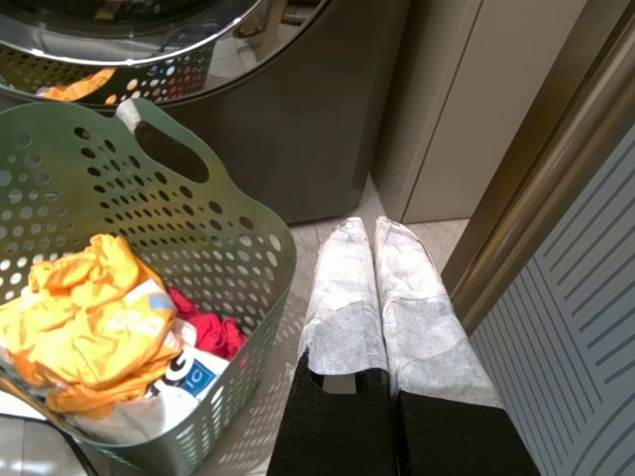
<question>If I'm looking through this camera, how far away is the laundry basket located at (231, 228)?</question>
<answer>About 23.0 inches</answer>
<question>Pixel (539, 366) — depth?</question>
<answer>About 14.3 inches</answer>
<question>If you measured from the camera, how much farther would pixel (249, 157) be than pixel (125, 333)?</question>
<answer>About 4.4 inches</answer>
